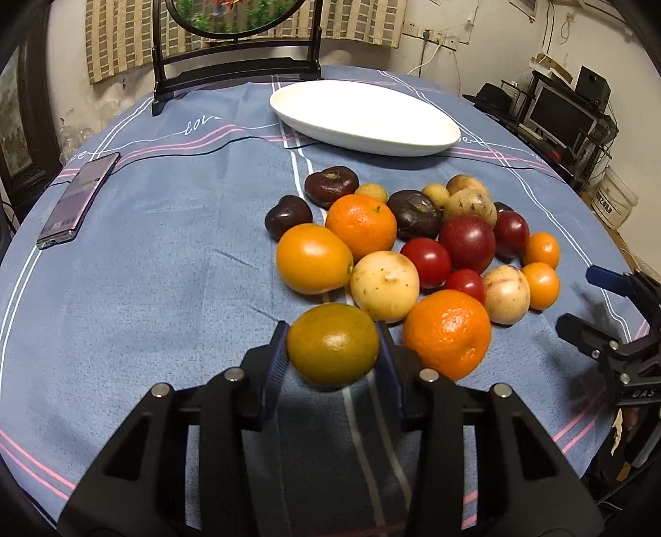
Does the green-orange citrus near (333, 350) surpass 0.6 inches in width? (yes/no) Yes
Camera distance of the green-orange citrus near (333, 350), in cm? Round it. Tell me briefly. From where the picture was taken, the green-orange citrus near (333, 350) is about 9 centimetres away.
